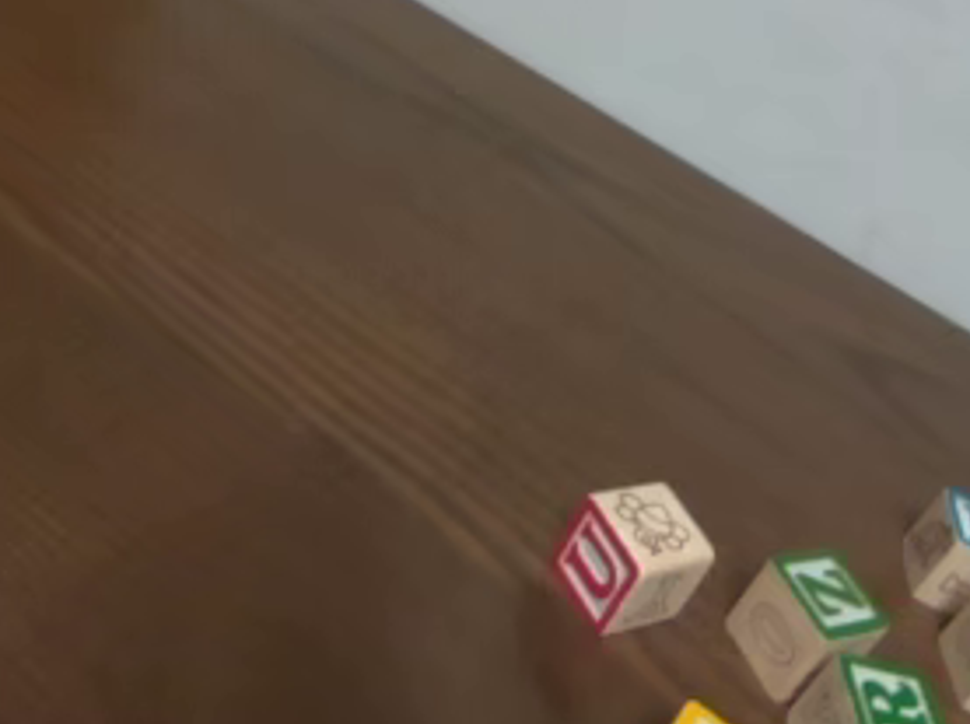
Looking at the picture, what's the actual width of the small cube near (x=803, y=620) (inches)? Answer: 1.1 inches
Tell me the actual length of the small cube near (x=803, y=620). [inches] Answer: 1.6 inches
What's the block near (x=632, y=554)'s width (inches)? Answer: 1.6 inches
